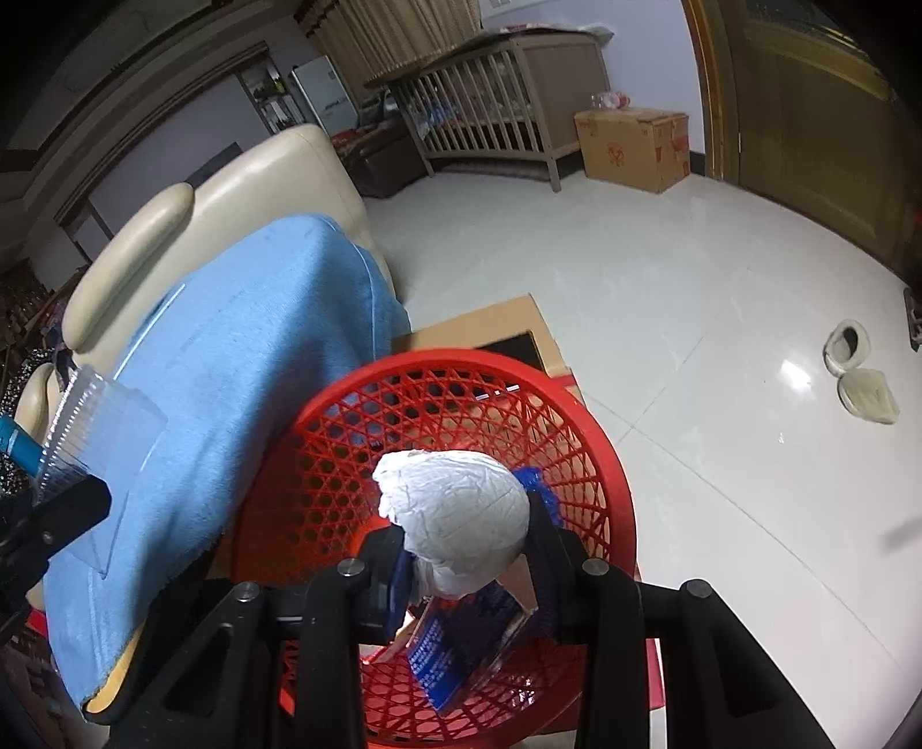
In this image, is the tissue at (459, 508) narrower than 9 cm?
yes

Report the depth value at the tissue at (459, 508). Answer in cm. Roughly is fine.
In this image, the depth of the tissue at (459, 508) is roughly 9 cm.

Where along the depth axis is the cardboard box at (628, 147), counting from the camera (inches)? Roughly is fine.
From the lens, the cardboard box at (628, 147) is about 46 in away.

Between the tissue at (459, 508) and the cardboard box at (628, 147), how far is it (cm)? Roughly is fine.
The distance from the cardboard box at (628, 147) to the tissue at (459, 508) is 180 cm.

